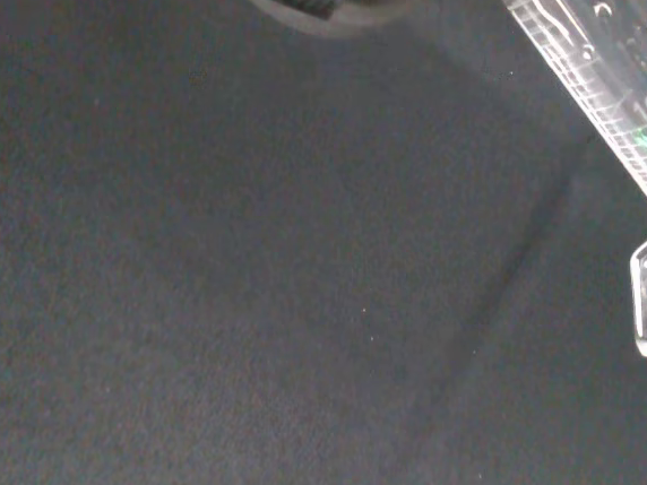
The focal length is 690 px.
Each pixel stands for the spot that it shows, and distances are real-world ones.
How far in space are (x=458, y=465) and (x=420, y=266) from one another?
9.4cm

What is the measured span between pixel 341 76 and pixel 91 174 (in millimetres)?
103

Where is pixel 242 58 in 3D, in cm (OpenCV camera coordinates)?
(-3.1, -7.1, 26.5)

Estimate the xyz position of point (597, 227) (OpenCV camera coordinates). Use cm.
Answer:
(12.4, -0.7, 31.2)

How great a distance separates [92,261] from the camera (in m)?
0.26

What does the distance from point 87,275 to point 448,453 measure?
0.17m

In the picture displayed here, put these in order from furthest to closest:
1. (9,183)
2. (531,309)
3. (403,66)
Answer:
(531,309) > (403,66) > (9,183)

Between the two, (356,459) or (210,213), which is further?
(356,459)

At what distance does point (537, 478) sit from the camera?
0.32m

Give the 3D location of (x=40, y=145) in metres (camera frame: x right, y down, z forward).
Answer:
(-0.102, -0.035, 0.252)

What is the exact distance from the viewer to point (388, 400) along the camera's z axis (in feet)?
0.98

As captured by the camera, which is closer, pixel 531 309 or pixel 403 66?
pixel 403 66

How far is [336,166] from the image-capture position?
10.99 inches

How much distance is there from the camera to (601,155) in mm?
307

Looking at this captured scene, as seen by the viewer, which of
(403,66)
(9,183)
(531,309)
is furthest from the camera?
(531,309)

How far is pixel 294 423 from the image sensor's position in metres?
0.29

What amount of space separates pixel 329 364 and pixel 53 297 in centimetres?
11.1

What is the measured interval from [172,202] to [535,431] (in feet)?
0.63

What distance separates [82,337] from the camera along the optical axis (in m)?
0.27

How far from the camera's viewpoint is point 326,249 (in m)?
0.28

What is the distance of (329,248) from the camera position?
283mm

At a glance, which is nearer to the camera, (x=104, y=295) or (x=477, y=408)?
(x=104, y=295)

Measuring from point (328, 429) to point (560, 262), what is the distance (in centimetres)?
12.7
